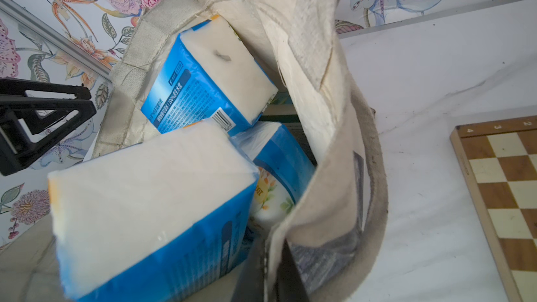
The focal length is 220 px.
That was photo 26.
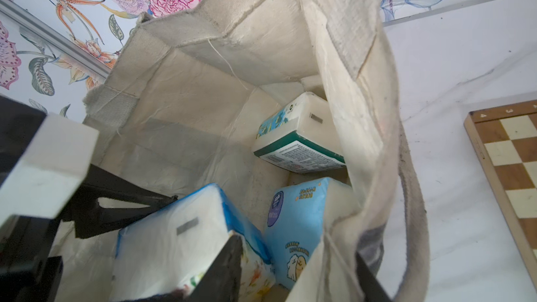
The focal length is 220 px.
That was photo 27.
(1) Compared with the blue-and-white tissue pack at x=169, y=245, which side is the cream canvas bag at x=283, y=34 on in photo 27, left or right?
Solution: Right
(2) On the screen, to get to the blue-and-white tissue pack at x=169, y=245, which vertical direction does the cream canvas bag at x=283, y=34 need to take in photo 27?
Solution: Down
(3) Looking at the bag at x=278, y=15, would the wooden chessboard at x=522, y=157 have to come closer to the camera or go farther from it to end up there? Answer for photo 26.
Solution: Closer
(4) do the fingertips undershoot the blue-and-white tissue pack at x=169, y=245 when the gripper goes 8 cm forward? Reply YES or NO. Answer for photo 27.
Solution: NO
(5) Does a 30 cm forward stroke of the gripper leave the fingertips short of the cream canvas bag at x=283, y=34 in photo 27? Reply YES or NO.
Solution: NO
